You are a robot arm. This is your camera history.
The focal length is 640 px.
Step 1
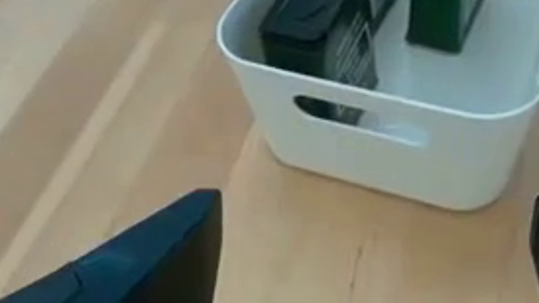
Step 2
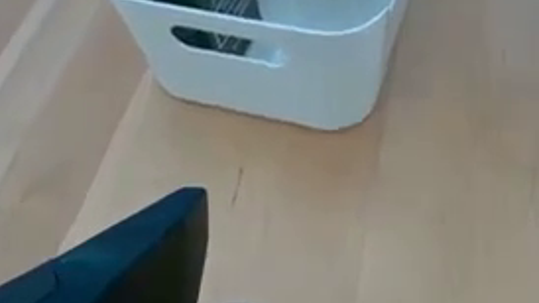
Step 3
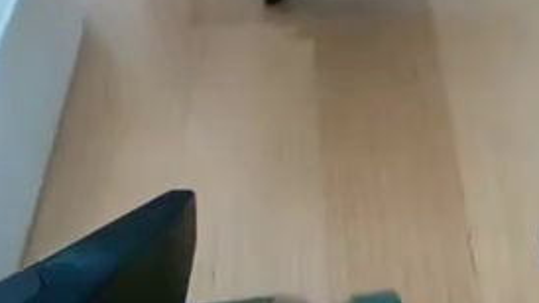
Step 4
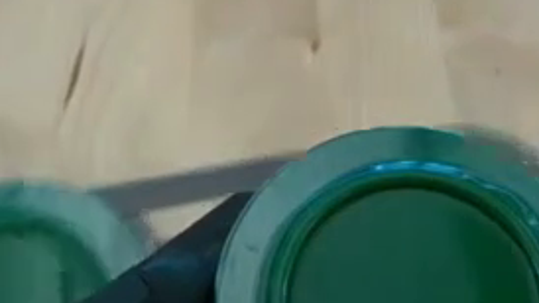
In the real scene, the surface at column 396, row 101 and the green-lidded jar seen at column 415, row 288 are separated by 0.166 metres, point to point.
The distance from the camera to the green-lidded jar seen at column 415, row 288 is 0.070 metres.
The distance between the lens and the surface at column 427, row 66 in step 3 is 0.233 metres.
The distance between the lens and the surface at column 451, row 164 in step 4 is 0.075 metres.
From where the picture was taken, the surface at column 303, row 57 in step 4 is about 0.238 metres away.
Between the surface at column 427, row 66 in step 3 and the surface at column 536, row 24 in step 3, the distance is 0.049 metres.
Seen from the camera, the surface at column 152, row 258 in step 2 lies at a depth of 0.088 metres.
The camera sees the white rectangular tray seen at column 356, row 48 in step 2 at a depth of 0.271 metres.
